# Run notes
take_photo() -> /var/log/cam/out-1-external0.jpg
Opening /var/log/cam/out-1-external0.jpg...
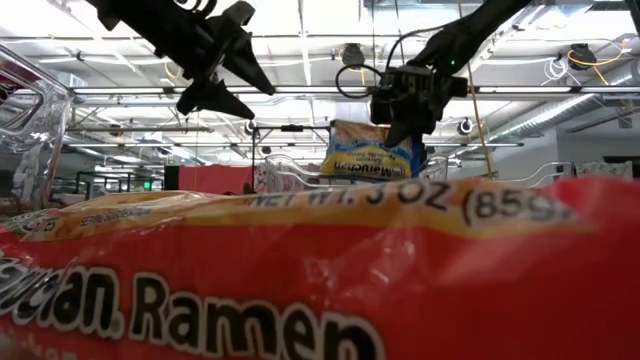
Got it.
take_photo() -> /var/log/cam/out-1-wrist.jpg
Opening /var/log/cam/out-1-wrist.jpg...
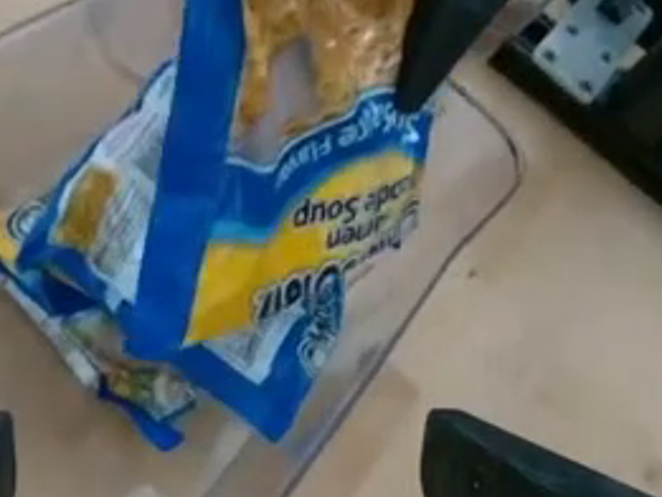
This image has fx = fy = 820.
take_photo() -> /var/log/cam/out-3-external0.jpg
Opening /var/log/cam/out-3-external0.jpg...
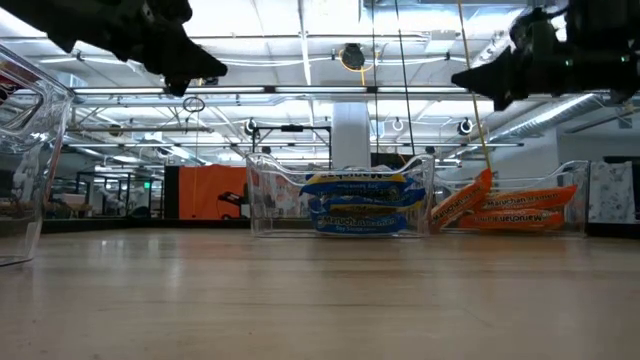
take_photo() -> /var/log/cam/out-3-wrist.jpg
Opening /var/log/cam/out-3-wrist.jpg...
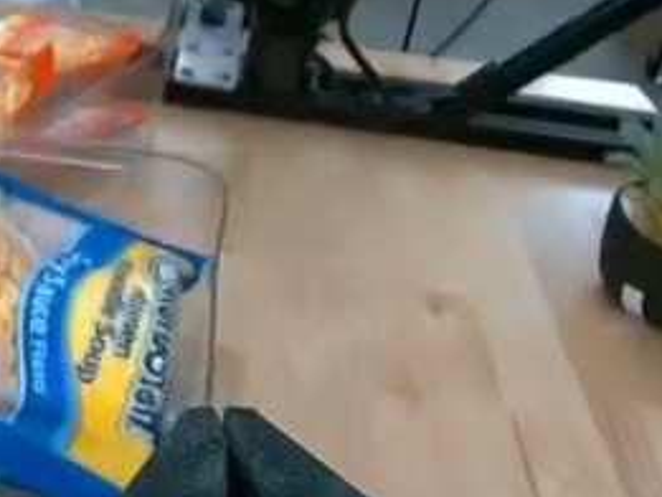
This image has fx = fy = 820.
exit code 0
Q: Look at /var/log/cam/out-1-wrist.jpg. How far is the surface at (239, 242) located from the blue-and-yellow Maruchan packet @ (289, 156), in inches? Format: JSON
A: {"answer_in": 1.1}
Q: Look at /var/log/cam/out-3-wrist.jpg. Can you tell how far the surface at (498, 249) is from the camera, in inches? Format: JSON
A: {"answer_in": 22.9}
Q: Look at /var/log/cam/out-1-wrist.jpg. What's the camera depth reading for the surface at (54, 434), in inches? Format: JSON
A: {"answer_in": 11.0}
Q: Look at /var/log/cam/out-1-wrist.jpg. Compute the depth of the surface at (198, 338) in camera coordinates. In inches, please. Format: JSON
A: {"answer_in": 9.5}
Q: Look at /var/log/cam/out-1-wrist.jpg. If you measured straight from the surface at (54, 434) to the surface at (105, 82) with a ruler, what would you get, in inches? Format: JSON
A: {"answer_in": 7.6}
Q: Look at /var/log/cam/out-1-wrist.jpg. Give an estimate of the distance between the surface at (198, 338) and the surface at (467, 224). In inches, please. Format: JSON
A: {"answer_in": 10.5}
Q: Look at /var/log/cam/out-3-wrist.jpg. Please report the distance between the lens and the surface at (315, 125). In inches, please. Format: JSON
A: {"answer_in": 26.7}
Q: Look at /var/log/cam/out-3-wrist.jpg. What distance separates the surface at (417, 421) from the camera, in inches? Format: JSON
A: {"answer_in": 16.9}
